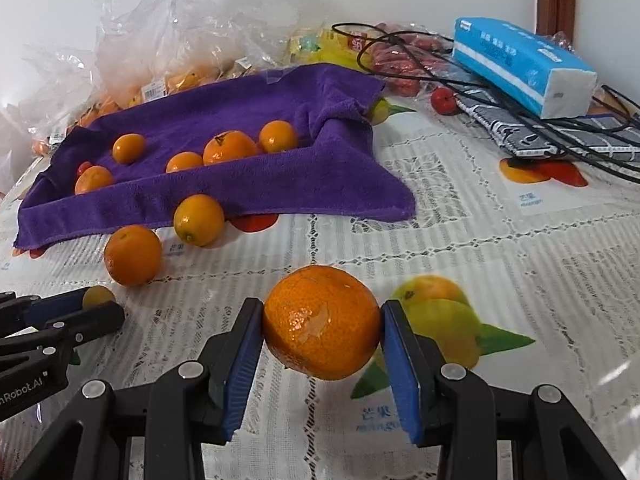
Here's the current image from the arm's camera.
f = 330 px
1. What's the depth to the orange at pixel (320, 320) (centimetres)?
Roughly 10.1 centimetres.
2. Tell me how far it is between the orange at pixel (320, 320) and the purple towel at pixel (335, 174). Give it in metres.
Roughly 0.124 metres.
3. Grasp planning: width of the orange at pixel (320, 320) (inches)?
My estimate is 1.6 inches.
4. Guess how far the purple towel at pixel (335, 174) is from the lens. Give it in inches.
The depth is 8.2 inches.
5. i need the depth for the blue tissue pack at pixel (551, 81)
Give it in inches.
Roughly 8.7 inches.
